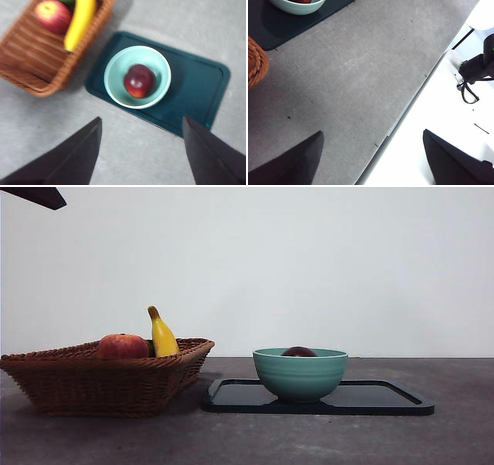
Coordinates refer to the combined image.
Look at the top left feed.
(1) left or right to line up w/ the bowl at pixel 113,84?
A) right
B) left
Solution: B
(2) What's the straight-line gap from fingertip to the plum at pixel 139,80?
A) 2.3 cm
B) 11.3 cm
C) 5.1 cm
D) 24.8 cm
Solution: D
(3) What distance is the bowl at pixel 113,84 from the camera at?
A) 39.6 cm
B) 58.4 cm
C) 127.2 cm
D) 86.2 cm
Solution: A
